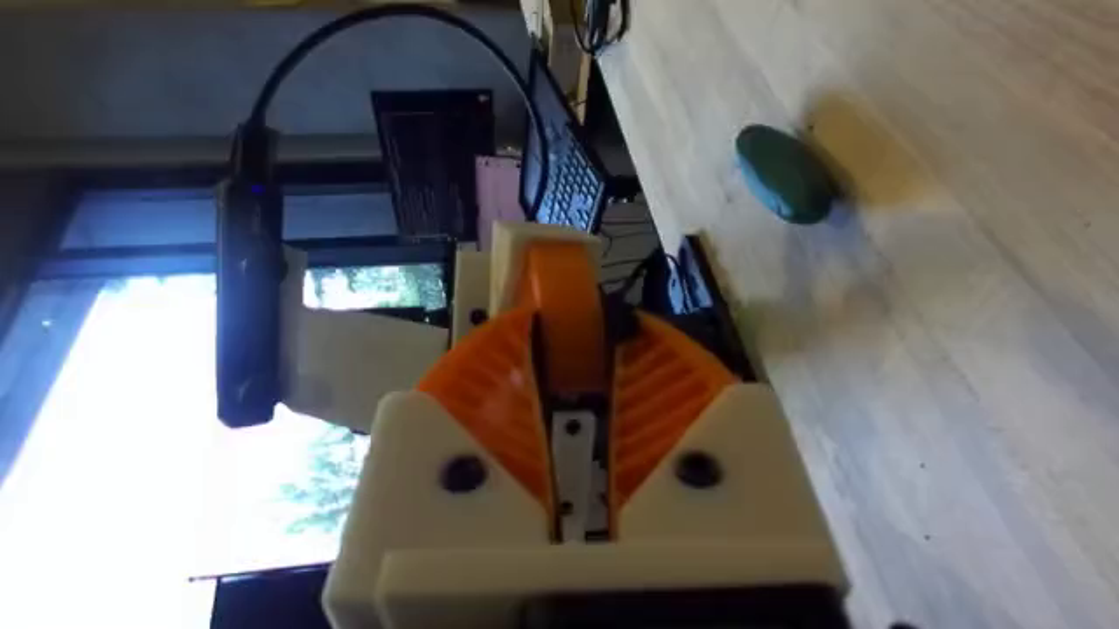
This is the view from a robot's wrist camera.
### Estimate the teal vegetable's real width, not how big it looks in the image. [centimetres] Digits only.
3.6

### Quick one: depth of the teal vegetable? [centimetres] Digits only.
32.2

